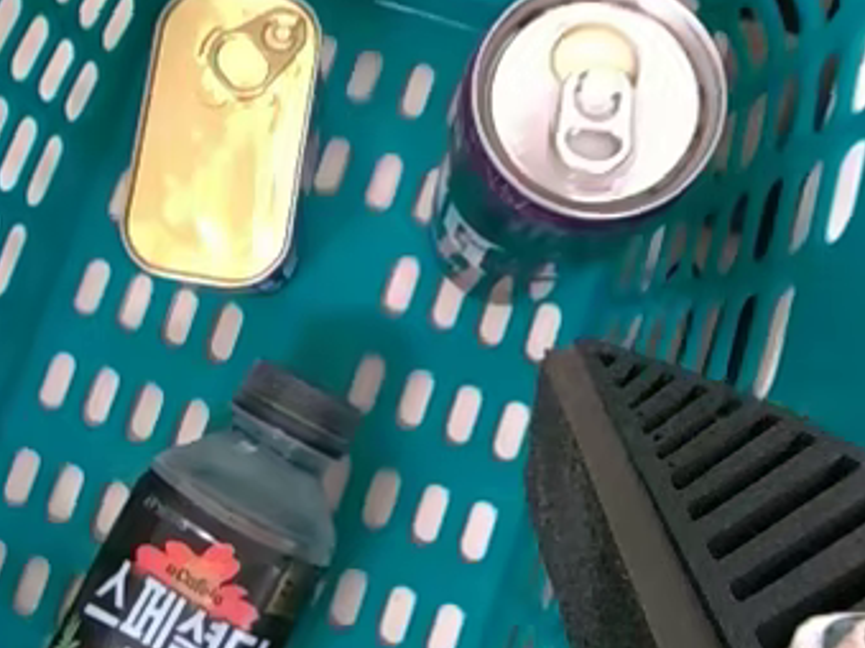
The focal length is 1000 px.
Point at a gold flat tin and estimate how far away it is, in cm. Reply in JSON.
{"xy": [223, 139], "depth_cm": 32.6}
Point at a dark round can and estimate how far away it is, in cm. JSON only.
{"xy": [600, 103], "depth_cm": 21.5}
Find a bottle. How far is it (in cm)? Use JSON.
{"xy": [167, 644], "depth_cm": 28.6}
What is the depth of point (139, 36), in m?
0.376
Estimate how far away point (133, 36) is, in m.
0.373
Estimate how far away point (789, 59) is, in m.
0.249
